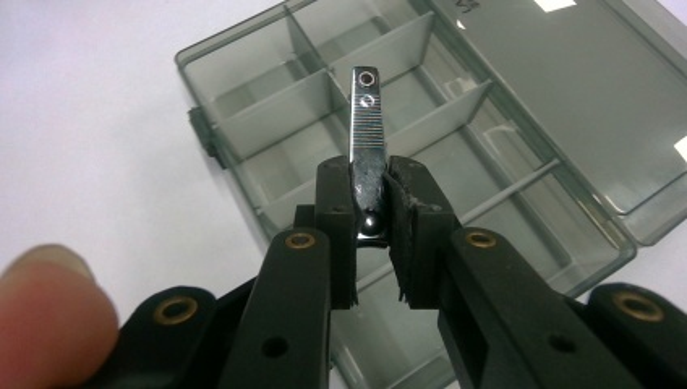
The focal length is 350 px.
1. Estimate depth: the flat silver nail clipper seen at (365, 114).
Roughly 11.9 centimetres.
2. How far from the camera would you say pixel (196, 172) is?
Maybe 20.6 centimetres.
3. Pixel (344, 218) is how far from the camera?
The depth is 8.0 centimetres.
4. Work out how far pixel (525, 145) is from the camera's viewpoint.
That's 20.1 centimetres.
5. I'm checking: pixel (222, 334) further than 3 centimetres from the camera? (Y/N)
Y
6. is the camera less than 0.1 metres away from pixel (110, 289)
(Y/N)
N
